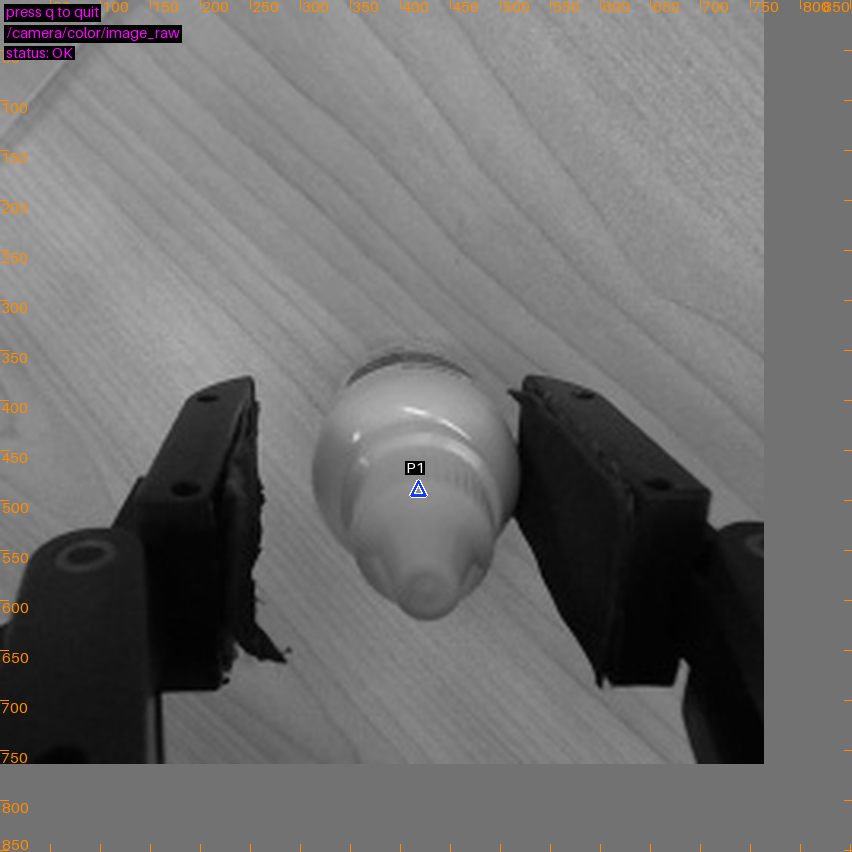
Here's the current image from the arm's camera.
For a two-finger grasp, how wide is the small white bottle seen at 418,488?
2.6 cm
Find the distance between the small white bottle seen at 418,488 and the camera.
7.4 cm
